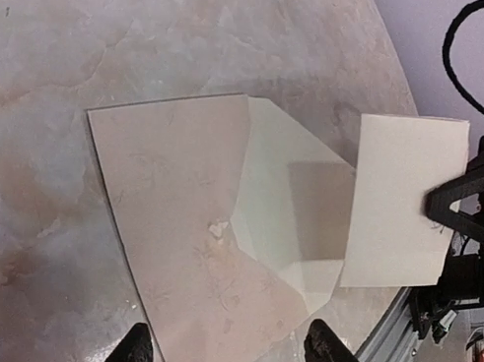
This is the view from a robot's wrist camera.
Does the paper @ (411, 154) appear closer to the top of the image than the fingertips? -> yes
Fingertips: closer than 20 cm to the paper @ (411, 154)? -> yes
